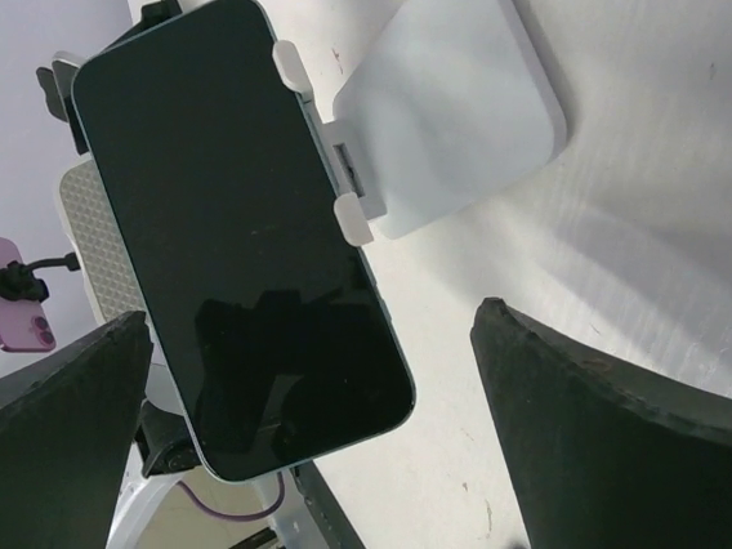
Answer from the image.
What's the forward offset of the white stand at (455, 85) from the fingertips along the tool axis in cm?
=> 6.4 cm
Is the gripper pointing at the white stand at (455, 85) tightly enough, meaning within 2 cm? True or false?
=> false
